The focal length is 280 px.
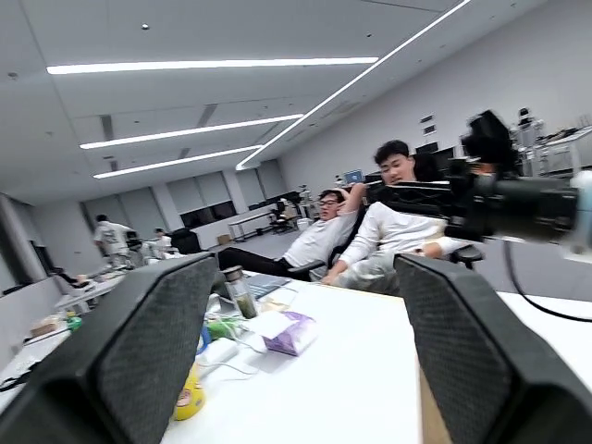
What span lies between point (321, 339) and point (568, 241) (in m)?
0.53

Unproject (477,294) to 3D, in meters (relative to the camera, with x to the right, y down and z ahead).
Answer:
(0.039, 0.012, 0.062)

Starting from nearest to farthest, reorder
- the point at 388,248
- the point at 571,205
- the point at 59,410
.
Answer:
the point at 59,410
the point at 571,205
the point at 388,248

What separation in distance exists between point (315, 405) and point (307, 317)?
0.761 ft

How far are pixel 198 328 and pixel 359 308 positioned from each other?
2.345 ft

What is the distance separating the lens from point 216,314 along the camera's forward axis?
1.05m

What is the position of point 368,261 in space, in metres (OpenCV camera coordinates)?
(0.261, 0.073, 1.099)

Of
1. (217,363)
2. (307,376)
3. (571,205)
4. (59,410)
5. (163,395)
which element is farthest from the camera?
(217,363)

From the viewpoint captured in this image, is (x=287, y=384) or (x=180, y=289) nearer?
(x=180, y=289)

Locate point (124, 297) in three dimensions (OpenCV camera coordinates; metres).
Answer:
(-0.039, 0.012, 0.062)

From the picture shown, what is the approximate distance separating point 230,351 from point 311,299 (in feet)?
0.99

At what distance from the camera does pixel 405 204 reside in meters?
0.29

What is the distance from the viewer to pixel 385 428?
39.0cm

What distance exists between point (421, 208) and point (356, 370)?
1.195 ft

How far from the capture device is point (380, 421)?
404 mm

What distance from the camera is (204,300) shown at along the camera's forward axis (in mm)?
88

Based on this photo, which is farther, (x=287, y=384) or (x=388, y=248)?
(x=388, y=248)

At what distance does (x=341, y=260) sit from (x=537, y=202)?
1.19m

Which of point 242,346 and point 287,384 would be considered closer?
point 287,384

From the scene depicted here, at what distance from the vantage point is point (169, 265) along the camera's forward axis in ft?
0.24

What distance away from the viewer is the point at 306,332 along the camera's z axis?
666 millimetres

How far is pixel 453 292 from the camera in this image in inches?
2.54

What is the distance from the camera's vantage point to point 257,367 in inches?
25.21
